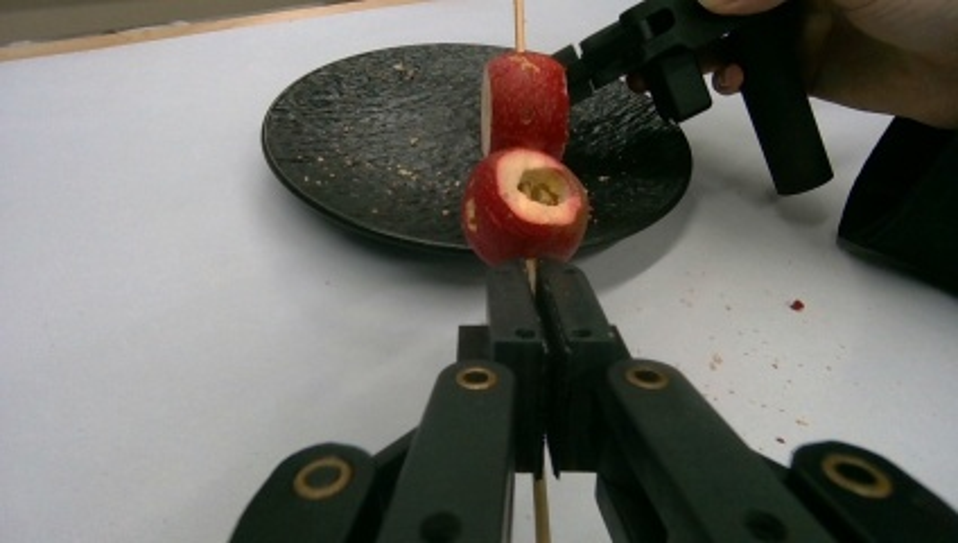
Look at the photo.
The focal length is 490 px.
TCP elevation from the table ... 2.1 inches.
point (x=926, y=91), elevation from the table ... 2.7 inches.
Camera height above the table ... 5.4 inches.
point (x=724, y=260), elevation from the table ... 0.0 inches.
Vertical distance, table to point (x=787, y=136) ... 1.5 inches.
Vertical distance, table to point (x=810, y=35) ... 3.0 inches.
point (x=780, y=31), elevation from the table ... 3.0 inches.
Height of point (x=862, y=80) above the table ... 2.5 inches.
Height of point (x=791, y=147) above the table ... 1.3 inches.
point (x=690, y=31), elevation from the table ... 3.2 inches.
